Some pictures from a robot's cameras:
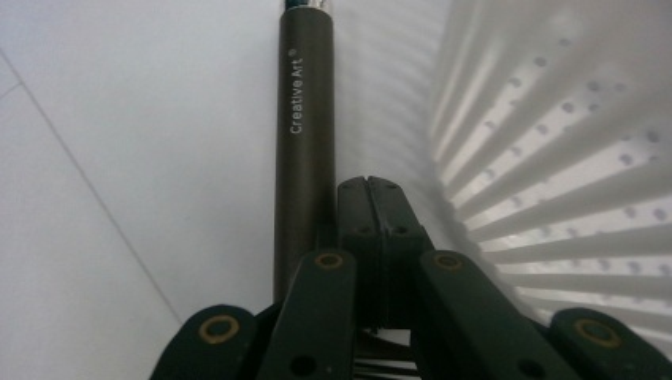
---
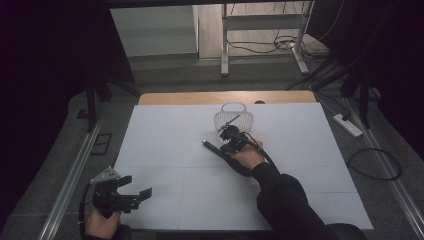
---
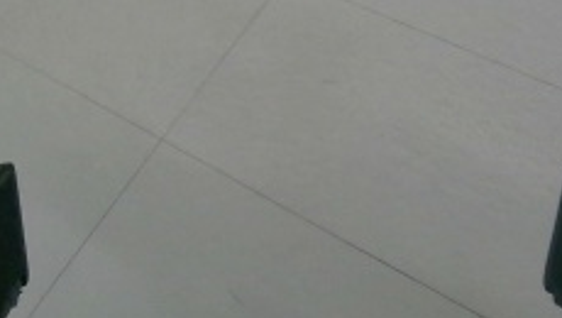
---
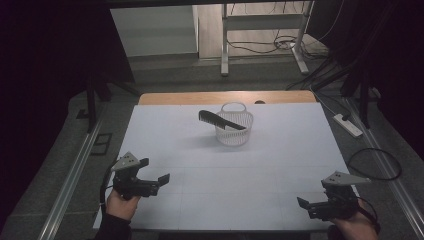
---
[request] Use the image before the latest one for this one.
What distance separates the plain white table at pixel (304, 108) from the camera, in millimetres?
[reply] 204 millimeters
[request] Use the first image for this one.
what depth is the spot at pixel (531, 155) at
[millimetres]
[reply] 114 millimeters
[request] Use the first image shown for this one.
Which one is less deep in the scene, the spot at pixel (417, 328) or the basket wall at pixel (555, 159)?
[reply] the spot at pixel (417, 328)
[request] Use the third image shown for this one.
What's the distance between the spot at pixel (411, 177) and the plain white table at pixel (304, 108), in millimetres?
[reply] 47 millimeters
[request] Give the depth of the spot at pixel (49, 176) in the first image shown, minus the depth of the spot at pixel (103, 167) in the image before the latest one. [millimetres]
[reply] -65 millimeters
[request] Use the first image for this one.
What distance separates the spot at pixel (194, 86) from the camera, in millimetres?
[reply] 129 millimeters
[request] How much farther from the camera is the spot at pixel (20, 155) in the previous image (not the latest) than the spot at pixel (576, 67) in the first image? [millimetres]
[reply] 75 millimeters
